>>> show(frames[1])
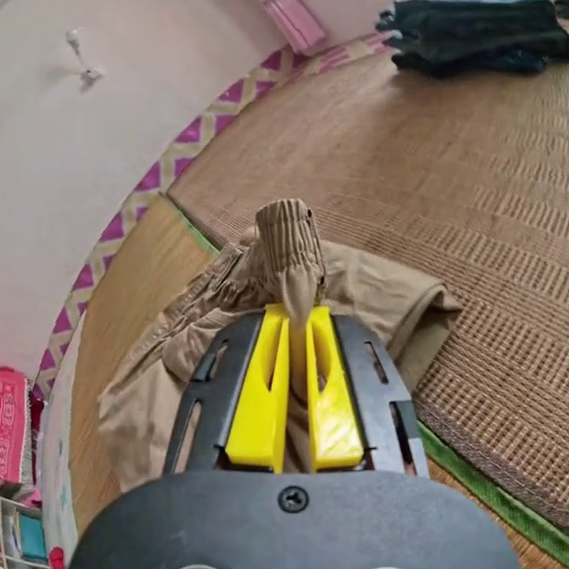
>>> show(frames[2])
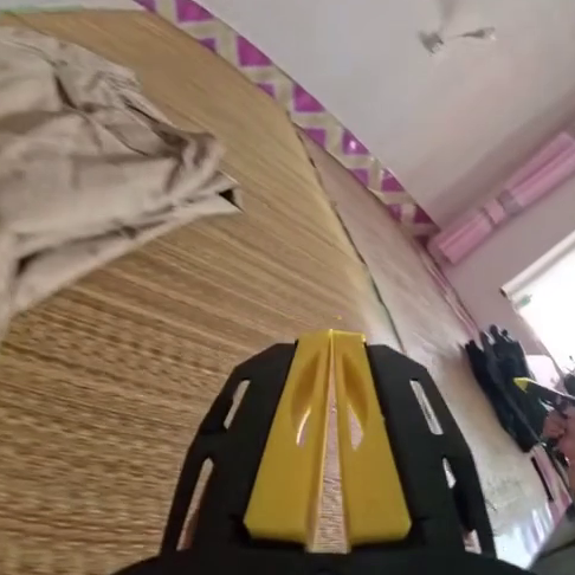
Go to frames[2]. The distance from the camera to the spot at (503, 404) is 4 ft.
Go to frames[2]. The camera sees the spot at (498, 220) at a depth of 11 ft.
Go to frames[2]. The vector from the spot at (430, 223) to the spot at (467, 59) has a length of 6 ft.
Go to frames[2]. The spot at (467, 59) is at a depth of 8 ft.
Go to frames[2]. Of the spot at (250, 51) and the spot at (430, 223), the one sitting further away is the spot at (430, 223).
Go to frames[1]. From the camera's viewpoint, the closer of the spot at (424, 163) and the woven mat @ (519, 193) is the woven mat @ (519, 193).
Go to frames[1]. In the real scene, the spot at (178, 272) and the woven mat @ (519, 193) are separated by 4 ft, point to point.
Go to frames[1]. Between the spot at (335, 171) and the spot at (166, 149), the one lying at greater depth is the spot at (166, 149).
